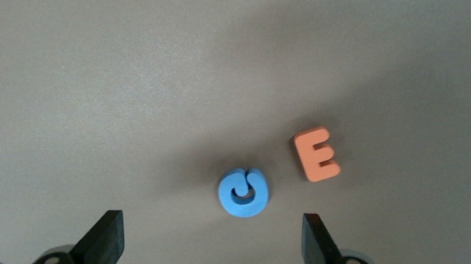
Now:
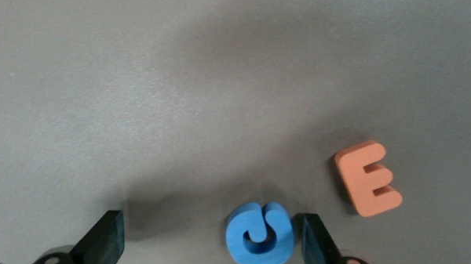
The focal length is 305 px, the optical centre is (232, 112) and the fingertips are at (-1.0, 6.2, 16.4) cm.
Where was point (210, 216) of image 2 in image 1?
[207, 176]
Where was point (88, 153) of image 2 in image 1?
[115, 126]
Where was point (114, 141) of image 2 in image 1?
[134, 118]
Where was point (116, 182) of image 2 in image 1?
[135, 148]
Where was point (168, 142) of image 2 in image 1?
[173, 121]
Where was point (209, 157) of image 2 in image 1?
[204, 132]
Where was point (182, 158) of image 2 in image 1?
[184, 133]
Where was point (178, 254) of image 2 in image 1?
[182, 203]
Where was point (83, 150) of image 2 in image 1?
[112, 124]
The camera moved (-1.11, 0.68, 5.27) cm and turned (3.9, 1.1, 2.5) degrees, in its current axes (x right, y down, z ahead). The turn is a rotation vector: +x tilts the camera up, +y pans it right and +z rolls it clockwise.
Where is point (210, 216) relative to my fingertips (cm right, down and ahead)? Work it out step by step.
In image 1: (207, 176)
Lens distortion: small
With the camera's turn undone = (207, 176) rotated by (-3.9, -1.1, -2.5) degrees = (204, 199)
Shift in y = 199 - 216 = -17 px
Pixels from centre = 199 - 112 = 87 px
Depth = (focal length × move down - pixels from centre × move ahead) / shift = (305 × 0.68 - 87 × 5.27) / (-17) = (207.4 - 458.49) / (-17) = -251.09 / (-17) = 14.8 cm
Right of the camera = (x - centre x) × depth / focal length = (210 - 232) × 14.8 / 305 = -1.1 cm
Down from the camera = (y - centre y) × depth / focal length = (216 - 112) × 14.8 / 305 = 5.0 cm
From the fingertips = (right, down, depth) - fingertips = (-1.1, 5.0, 14.8) - (-1.0, 6.2, 16.4) = (-0.1, -1.2, -1.6) cm
If I closed now, would that point be between the fingertips? maybe
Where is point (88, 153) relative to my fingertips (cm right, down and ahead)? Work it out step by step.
In image 1: (115, 126)
Lens distortion: small
With the camera's turn undone = (115, 126) rotated by (-3.9, -1.1, -2.5) degrees = (109, 152)
Shift in x = 109 - 88 = 21 px
Pixels from centre = 109 - 232 = -123 px
Depth = (focal length × move right - pixels from centre × move ahead) / shift = (305 × (-1.11) - (-123) × 5.27) / 21 = (-338.55 - (-648.21)) / 21 = 309.66 / 21 = 14.7 cm
Right of the camera = (x - centre x) × depth / focal length = (88 - 232) × 14.7 / 305 = -6.9 cm
Down from the camera = (y - centre y) × depth / focal length = (153 - 112) × 14.7 / 305 = 2.0 cm
From the fingertips = (right, down, depth) - fingertips = (-6.9, 2.0, 14.7) - (-1.0, 6.2, 16.4) = (-5.9, -4.2, -1.7) cm
If I closed now, would that point be between the fingertips? no
